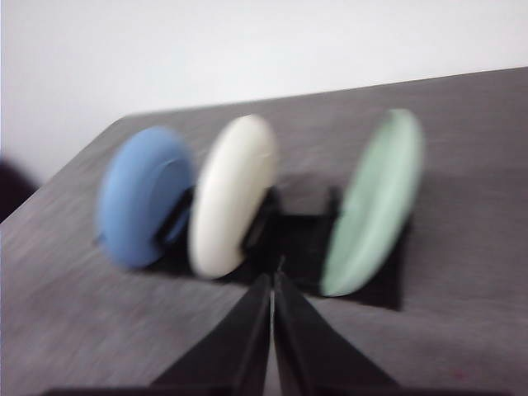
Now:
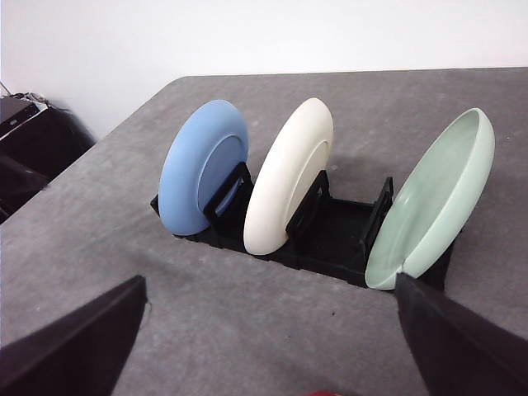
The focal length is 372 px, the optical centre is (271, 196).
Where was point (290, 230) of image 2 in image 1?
[244, 248]
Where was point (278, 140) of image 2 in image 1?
[220, 157]
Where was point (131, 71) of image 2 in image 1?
[74, 112]
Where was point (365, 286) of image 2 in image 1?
[322, 295]
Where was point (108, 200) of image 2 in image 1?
[54, 244]
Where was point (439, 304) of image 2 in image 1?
on the gripper
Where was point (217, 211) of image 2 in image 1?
[169, 239]
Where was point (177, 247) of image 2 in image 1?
[131, 281]
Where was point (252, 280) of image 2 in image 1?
[210, 305]
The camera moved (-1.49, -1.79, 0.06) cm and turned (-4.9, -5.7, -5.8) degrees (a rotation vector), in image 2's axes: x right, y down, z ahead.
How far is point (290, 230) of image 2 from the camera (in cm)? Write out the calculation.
In image 1: (244, 248)
Lens distortion: small
With the camera's turn undone = (244, 248) rotated by (4.9, 5.7, 5.8) degrees = (278, 215)
Parallax in y = 215 - 230 = -15 px
Pixels from centre = 215 - 196 = 19 px
Depth = (focal length × move down - pixels from centre × move ahead) / parallax = (372 × (-1.79) - 19 × 0.06) / (-15) = (-665.88 - 1.14) / (-15) = -667.02 / (-15) = 44.5 cm
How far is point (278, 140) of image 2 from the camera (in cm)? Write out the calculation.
In image 1: (220, 157)
Lens distortion: small
With the camera's turn undone = (220, 157) rotated by (4.9, 5.7, 5.8) degrees = (263, 122)
Parallax in y = 122 - 140 = -18 px
Pixels from centre = 122 - 196 = -74 px
Depth = (focal length × move down - pixels from centre × move ahead) / parallax = (372 × (-1.79) - (-74) × 0.06) / (-18) = (-665.88 - (-4.44)) / (-18) = -661.44 / (-18) = 36.7 cm
